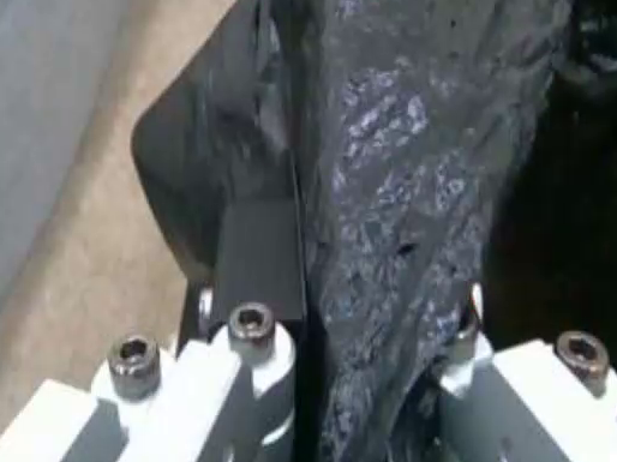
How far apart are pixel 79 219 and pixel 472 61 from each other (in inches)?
21.78

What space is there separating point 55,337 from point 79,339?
2.3cm

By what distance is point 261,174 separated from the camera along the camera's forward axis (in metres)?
0.130

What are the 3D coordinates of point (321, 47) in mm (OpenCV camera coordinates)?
(2, -27, 115)

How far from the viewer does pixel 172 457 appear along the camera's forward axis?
0.245ft

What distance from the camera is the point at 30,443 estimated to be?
0.077 meters

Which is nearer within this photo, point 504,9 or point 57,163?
point 504,9

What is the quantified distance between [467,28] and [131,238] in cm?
51.9

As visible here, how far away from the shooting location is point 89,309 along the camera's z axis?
0.552 meters

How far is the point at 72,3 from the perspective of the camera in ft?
1.895

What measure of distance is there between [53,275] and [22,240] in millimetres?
39

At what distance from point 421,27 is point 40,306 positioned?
526 mm

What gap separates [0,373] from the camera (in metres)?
0.522

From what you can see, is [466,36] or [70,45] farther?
[70,45]

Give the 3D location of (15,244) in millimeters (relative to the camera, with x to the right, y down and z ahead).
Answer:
(-281, 10, 546)

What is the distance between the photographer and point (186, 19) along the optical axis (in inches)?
28.69

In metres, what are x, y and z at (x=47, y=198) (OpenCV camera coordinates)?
(-0.268, -0.025, 0.585)

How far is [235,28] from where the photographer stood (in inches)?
5.46

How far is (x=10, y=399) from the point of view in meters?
0.513

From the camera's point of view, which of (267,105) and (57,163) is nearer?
(267,105)

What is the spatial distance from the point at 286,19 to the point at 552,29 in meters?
0.054
